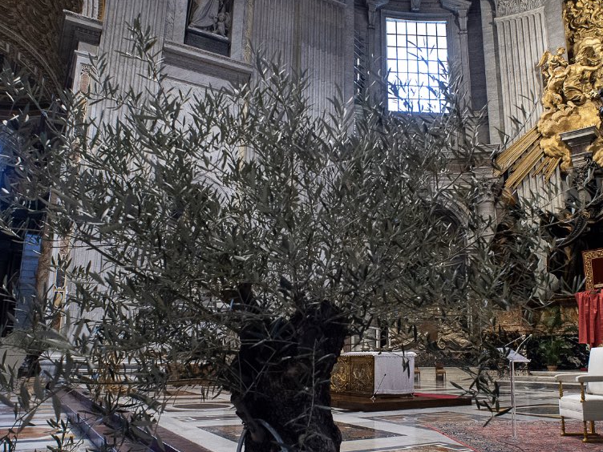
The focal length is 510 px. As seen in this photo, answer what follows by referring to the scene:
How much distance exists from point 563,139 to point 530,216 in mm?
12186

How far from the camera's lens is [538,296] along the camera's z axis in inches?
49.3

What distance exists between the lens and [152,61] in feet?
4.47

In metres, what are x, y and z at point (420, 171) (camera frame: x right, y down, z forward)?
(0.28, -0.13, 1.19)

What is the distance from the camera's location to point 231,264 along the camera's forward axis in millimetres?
1052

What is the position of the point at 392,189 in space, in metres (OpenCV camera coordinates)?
(0.20, -0.08, 1.13)

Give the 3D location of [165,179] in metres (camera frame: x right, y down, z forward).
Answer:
(-0.27, -0.09, 1.06)

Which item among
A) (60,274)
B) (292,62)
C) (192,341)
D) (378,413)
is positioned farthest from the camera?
(292,62)

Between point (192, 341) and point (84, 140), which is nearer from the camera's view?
point (192, 341)

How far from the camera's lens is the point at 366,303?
3.63 ft

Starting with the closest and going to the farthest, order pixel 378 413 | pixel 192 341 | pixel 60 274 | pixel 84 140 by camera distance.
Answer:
pixel 192 341
pixel 84 140
pixel 60 274
pixel 378 413

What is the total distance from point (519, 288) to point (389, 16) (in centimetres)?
1661

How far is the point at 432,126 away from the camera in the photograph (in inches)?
53.3

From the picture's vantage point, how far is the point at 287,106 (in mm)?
1255

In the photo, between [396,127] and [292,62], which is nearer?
[396,127]

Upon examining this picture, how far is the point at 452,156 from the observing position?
1.39 metres

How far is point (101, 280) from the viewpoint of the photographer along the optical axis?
1.07 metres

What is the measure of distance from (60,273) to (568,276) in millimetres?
11170

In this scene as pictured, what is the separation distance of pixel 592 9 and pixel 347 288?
1448cm

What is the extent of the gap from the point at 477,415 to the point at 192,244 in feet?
17.6

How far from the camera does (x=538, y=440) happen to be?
393 cm

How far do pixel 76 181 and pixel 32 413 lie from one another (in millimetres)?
449

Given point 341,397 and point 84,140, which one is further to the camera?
point 341,397
